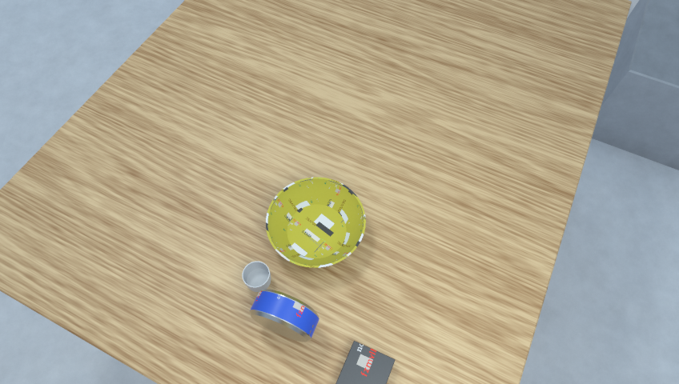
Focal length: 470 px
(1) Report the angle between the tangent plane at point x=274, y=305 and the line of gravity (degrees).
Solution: 78°.
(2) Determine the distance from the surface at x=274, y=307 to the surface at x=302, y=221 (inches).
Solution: 6.8 inches.
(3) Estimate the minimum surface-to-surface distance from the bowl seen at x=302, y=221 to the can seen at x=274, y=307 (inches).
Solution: 2.0 inches.
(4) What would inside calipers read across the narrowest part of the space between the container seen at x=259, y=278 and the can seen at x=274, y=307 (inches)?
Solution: 0.6 inches.
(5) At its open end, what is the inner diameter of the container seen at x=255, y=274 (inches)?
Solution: 1.4 inches.
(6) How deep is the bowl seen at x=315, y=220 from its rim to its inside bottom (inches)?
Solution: 1.4 inches.
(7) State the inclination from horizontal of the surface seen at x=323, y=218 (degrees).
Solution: 0°.
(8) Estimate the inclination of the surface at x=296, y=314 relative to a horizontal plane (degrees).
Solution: 29°.
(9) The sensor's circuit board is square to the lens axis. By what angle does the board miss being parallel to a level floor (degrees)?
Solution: 29°.
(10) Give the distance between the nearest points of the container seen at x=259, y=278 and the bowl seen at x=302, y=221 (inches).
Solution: 1.0 inches.
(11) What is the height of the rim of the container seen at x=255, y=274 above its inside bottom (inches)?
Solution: 0.9 inches.
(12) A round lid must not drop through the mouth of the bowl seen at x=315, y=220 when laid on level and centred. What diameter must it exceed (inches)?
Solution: 5.3 inches.
